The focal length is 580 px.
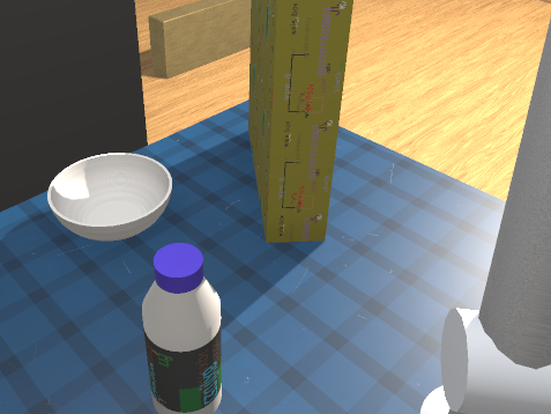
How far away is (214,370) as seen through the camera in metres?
0.39

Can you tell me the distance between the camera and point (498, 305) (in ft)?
1.03

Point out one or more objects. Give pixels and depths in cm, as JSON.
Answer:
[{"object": "box", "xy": [298, 56], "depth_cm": 44.2}, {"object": "bowl", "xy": [110, 196], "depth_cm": 59.2}, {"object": "bottle", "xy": [183, 337], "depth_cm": 35.1}]

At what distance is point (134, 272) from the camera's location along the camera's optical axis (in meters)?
0.52

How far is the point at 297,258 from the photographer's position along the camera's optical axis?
54.4cm

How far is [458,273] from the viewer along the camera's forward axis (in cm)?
54.1

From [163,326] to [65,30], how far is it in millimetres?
688

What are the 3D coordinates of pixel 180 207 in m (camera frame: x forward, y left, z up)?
(0.593, 0.099, -0.001)

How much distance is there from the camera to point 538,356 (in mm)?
314

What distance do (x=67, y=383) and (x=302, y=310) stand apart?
0.19 metres

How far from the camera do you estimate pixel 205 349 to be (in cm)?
36.7

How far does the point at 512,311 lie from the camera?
1.013ft

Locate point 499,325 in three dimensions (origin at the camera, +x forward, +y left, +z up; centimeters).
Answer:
(31.7, -11.2, -5.9)
